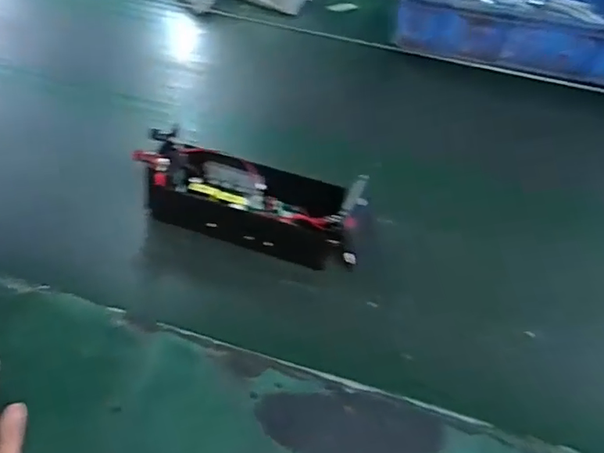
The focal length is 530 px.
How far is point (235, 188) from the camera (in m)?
0.675
